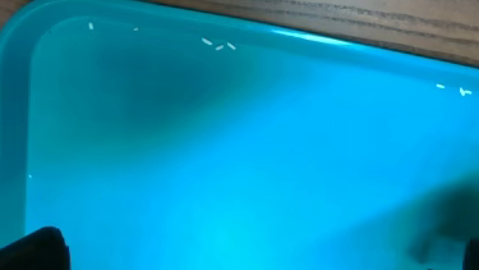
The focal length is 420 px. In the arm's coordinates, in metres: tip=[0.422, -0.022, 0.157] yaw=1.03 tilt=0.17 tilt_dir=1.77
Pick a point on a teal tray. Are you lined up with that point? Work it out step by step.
Teal tray: at (258, 173)
Where the gripper would land: (232, 69)
Offset right in the image ≈ 0.016 m
Offset up in the image ≈ -0.070 m
Image right, in the arm's axes = (cos(yaw), sin(yaw)) = (cos(1.03), sin(1.03)) = (0.515, 0.857)
Image up, in the arm's axes = (-sin(yaw), cos(yaw)) = (-0.857, 0.515)
Move = offset right × image right + offset up × image up = 0.016 × (0.515, 0.857) + (-0.070) × (-0.857, 0.515) = (0.068, -0.022) m
Target = tip + move = (0.422, -0.022) + (0.068, -0.022) = (0.490, -0.044) m
Distance to move = √(0.068² + (-0.022)²) = 0.071 m
Lined up (within 0.02 m)? 0.071 ≥ 0.02, so no
